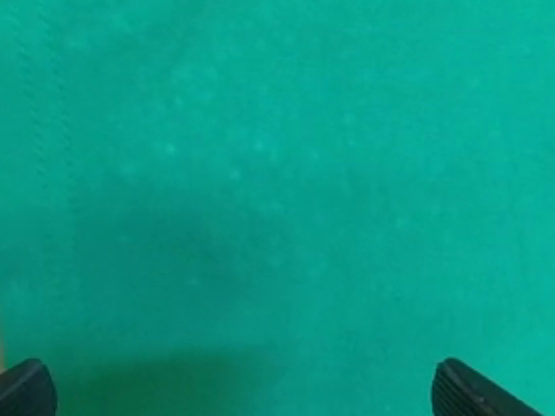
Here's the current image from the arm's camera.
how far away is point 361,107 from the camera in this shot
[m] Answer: 0.21
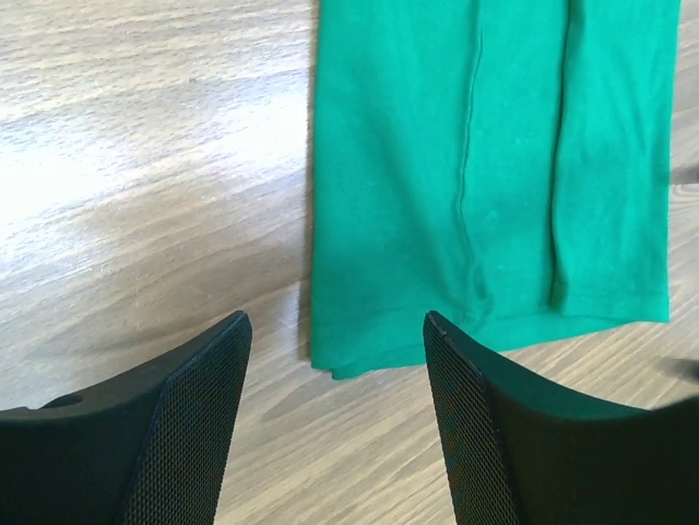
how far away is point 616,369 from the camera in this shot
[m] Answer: 0.31
